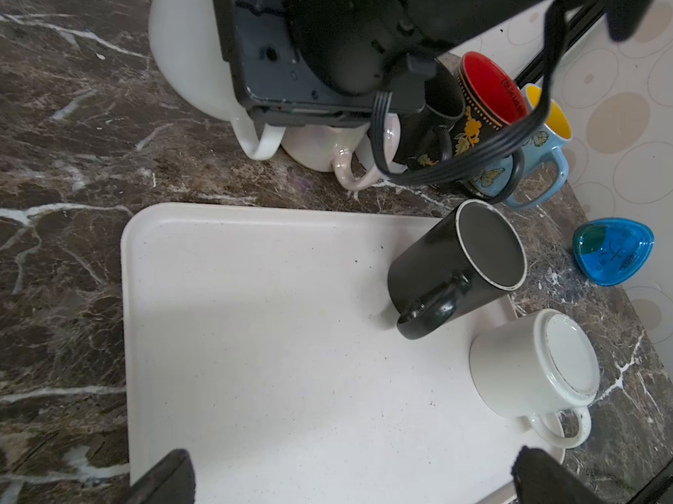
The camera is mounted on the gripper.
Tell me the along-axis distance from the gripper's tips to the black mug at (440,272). 18.7 cm.
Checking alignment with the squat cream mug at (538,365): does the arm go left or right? Right.
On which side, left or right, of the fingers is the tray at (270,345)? Left.
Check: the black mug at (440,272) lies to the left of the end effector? No.
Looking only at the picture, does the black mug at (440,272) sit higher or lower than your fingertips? Higher.
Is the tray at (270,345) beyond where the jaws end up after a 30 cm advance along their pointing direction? No.
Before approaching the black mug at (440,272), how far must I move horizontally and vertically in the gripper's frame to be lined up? Right by 7.3 cm and down by 2.8 cm.
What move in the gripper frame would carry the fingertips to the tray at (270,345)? Left by 6.2 cm, down by 6.4 cm and forward by 14.4 cm.
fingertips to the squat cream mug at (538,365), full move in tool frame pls Right by 15.5 cm, down by 9.4 cm and forward by 15.6 cm.
